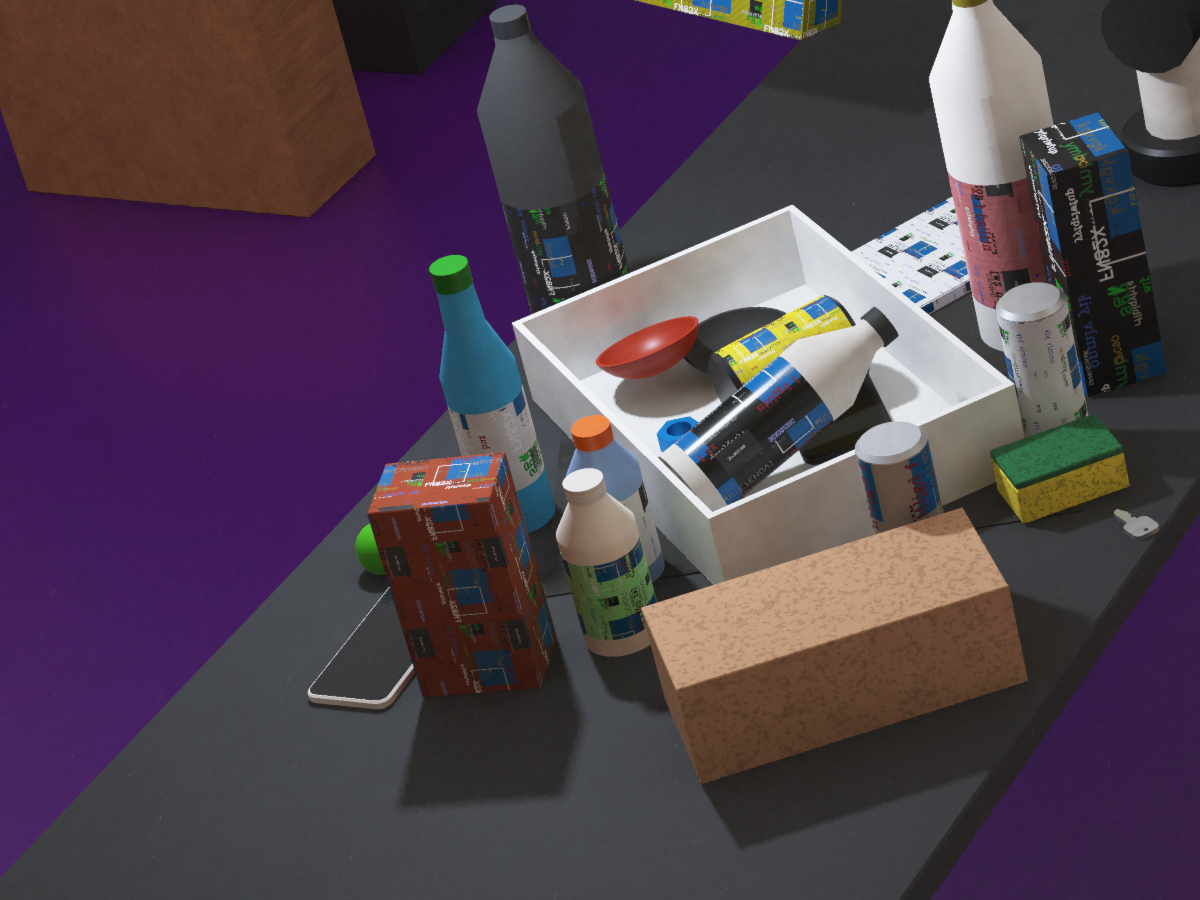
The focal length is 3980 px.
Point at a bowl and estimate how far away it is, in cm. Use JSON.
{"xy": [650, 349], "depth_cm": 325.6}
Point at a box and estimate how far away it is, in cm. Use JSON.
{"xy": [1095, 249], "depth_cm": 303.1}
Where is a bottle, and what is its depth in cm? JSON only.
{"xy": [547, 168], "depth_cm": 320.4}
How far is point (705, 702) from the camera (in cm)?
275.3
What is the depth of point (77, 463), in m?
5.08
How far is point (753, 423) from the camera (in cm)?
302.3
